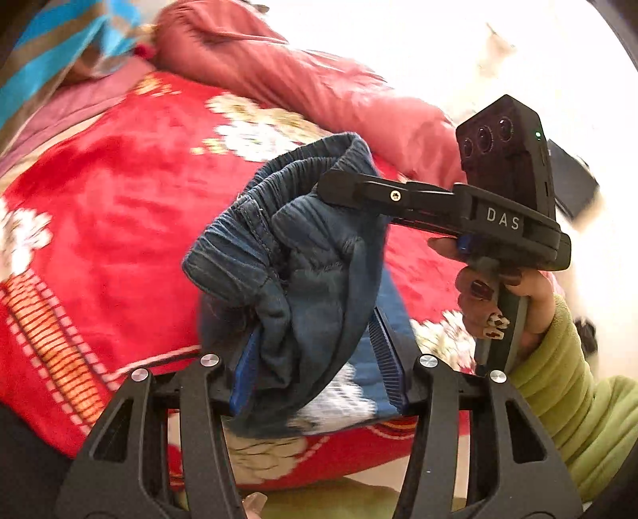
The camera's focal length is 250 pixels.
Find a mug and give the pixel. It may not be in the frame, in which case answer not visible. not visible
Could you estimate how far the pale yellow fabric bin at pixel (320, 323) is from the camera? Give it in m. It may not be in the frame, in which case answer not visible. not visible
